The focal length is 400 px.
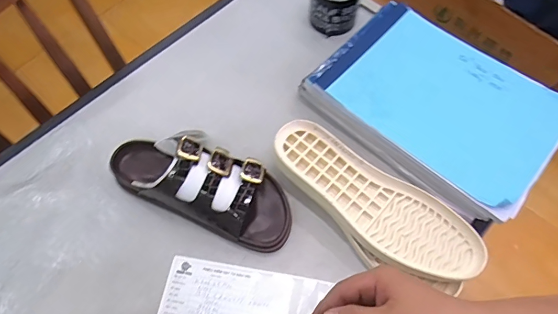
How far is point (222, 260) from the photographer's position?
507mm

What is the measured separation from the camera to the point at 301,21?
2.236ft

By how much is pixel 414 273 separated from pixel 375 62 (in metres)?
0.292

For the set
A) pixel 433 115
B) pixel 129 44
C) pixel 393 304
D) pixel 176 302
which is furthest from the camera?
pixel 129 44

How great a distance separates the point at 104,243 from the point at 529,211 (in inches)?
49.76

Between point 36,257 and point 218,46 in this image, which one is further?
point 218,46

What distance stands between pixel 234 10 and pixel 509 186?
1.618ft

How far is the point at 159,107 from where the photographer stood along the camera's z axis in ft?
2.028

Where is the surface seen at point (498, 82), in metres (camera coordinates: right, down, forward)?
(0.307, -0.105, 0.568)

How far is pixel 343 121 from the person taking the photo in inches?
22.54

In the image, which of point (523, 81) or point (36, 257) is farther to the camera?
point (523, 81)

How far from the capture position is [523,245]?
48.05 inches

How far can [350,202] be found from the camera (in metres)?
0.501

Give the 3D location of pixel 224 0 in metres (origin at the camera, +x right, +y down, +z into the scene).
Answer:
(-0.093, -0.271, 0.699)

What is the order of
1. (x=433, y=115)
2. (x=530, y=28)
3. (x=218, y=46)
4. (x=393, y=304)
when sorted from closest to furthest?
(x=393, y=304), (x=433, y=115), (x=218, y=46), (x=530, y=28)

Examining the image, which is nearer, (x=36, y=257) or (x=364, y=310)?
(x=364, y=310)

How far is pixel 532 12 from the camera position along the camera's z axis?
4.753 feet

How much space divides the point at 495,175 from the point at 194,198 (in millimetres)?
369

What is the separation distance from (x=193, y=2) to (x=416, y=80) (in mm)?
1303

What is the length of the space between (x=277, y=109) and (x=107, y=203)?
274 millimetres

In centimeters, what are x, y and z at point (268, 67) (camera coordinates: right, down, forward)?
(-1.6, -14.3, 64.9)

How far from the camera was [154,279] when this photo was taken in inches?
19.56

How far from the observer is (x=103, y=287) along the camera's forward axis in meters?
0.488
